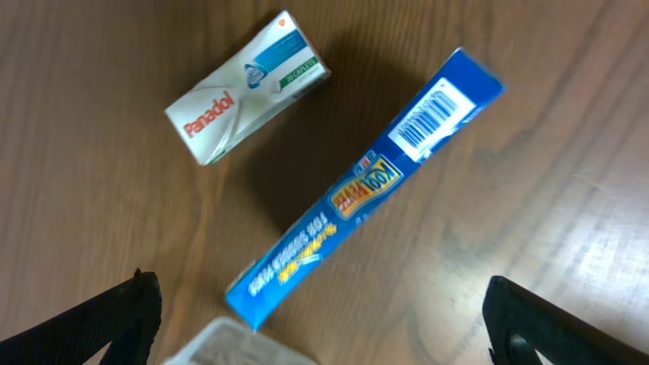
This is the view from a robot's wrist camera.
Input: which way from the gripper is the blue box at (460,90) in the image, left or right?
Output: Right
Input: With this view, which vertical direction should the gripper go to line up with the white Panadol box at (260,81)?
Output: Up
Input: In the frame, are the gripper jaws left or right of the white Panadol box at (260,81)?
Output: Right
Input: Okay, so there's the blue box at (460,90). Is the white Panadol box at (260,81) farther from the camera than that, or closer?
Output: Farther
